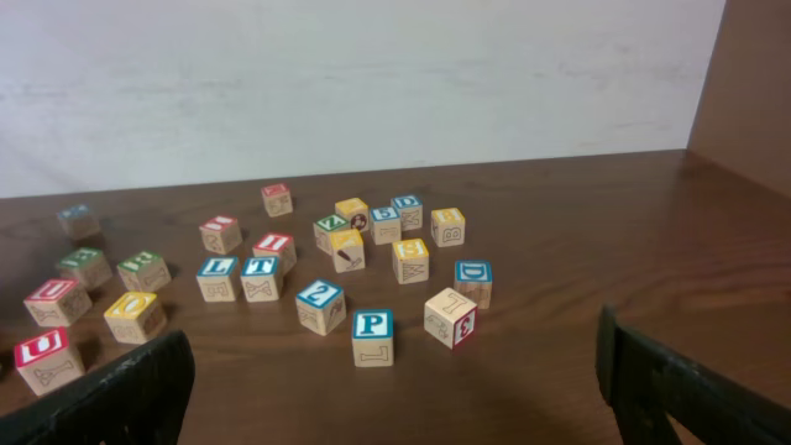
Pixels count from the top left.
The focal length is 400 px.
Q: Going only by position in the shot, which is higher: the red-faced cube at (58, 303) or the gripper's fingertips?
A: The red-faced cube at (58, 303)
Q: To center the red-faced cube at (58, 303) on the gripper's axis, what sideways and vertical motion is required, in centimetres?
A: 28.5 centimetres left / 13.3 centimetres down
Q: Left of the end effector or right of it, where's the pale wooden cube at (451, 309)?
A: Right
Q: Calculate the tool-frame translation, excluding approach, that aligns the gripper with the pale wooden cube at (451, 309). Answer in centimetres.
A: 4.5 centimetres right / 11.9 centimetres down
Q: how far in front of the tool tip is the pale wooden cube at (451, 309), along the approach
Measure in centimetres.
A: Approx. 18.2 centimetres
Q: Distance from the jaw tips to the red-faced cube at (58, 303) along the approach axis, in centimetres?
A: Approx. 20.4 centimetres
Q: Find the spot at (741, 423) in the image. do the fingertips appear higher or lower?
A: Higher
